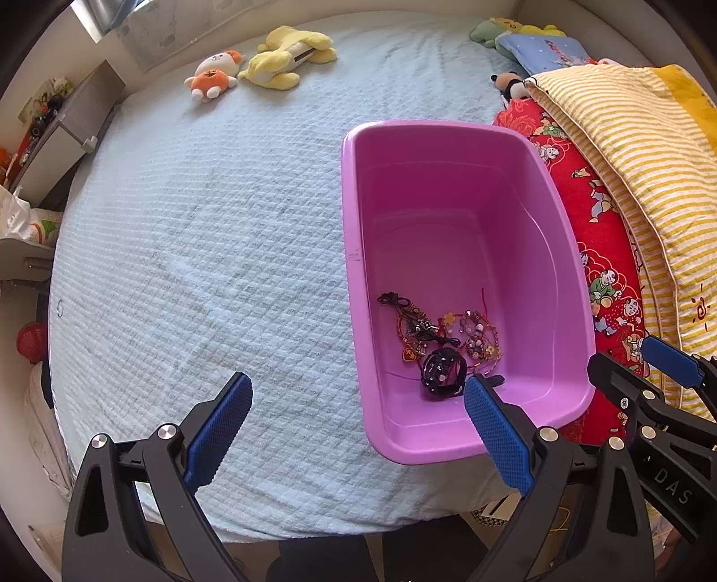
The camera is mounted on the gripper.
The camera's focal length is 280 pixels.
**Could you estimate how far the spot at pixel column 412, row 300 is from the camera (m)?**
approximately 0.421m

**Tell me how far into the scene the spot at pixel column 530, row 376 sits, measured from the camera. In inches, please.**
approximately 12.8in

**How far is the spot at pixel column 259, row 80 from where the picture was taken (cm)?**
approximately 50.2cm

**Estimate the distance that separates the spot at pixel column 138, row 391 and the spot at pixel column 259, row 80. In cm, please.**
approximately 77.8cm

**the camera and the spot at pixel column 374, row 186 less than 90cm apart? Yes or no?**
yes

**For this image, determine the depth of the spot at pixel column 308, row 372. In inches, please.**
approximately 15.9in

